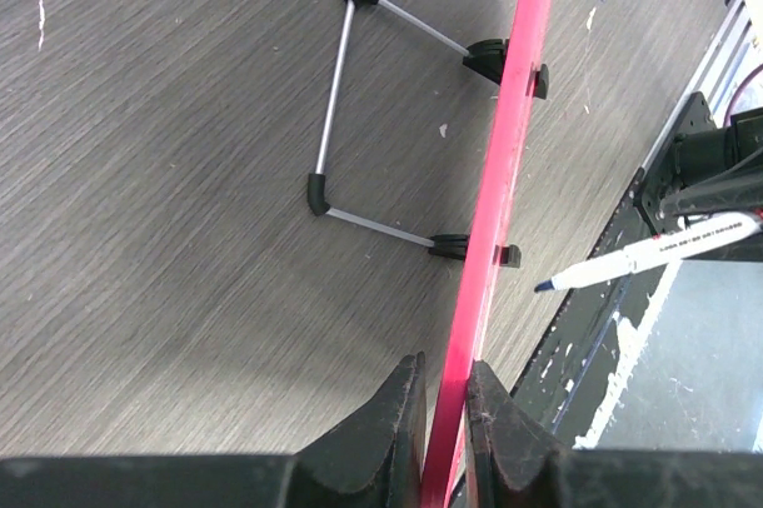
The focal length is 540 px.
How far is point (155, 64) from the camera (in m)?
0.28
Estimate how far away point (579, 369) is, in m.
0.51
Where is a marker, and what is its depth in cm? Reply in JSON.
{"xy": [724, 228], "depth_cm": 18.6}
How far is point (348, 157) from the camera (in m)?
0.35
